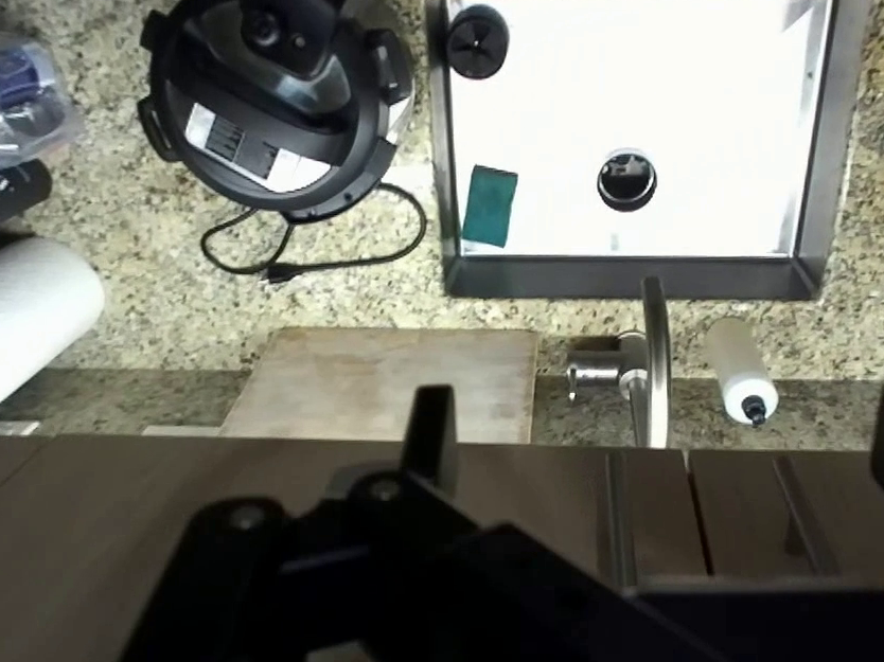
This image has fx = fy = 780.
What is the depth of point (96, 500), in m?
0.44
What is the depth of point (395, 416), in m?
0.95
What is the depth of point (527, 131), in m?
1.13
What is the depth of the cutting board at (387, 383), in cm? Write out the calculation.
Actual size ≈ 36.9 cm
Opposite edges: (248, 381), (533, 387)
Size in pixels = √((533 − 248)² + (387 − 381)²) = 285 px
Depth = focal length × actual size ÷ size in pixels = 780 × 36.9 ÷ 285 = 101.0 cm
